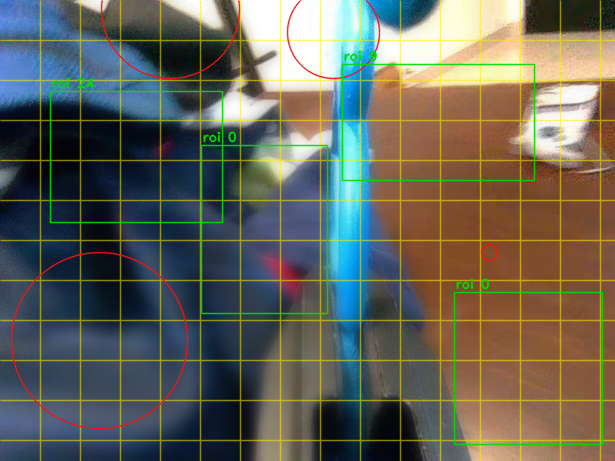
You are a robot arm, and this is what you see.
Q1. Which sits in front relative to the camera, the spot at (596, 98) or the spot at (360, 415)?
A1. the spot at (360, 415)

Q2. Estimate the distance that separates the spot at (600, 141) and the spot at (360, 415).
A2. approx. 37 cm

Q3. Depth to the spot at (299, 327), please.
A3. approx. 8 cm

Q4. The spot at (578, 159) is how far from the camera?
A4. approx. 33 cm

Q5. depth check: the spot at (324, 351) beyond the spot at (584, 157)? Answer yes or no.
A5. no

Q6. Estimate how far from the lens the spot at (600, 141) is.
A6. approx. 34 cm

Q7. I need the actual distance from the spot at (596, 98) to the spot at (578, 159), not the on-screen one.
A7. approx. 12 cm

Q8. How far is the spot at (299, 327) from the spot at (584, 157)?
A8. approx. 35 cm

